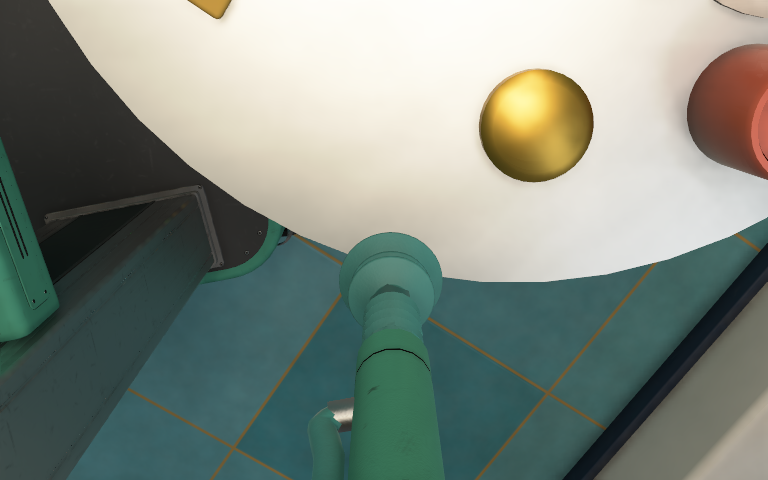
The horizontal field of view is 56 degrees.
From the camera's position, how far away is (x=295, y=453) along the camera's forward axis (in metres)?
1.626

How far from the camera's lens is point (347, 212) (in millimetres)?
679

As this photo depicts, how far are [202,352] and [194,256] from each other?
513mm

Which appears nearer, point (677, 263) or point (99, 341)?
point (99, 341)

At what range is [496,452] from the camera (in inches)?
64.00

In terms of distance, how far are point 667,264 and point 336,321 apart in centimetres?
69.6

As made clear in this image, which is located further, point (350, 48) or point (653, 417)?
point (653, 417)

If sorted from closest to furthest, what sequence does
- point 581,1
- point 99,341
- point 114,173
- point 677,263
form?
point 581,1, point 99,341, point 114,173, point 677,263

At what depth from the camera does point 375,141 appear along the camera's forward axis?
660mm

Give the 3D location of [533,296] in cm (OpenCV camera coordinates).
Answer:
(31.2, 11.8, 151.5)

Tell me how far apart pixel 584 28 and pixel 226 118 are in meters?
0.326

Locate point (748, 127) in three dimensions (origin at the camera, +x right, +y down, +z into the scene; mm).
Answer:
(278, -86, 553)

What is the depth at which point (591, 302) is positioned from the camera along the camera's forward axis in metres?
1.519

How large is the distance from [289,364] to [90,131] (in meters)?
0.656

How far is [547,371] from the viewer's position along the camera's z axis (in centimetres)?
156.6

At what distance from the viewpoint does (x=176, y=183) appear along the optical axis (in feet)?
3.857

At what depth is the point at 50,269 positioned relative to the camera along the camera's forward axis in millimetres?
872

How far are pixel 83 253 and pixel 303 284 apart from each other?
630 millimetres

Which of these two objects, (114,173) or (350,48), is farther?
(114,173)

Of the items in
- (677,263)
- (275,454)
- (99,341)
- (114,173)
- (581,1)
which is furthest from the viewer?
(275,454)

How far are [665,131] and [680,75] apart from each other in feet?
0.165

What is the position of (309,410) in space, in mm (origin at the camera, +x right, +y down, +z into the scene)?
(-164, 375, 1594)

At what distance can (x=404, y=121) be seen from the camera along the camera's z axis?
0.654m
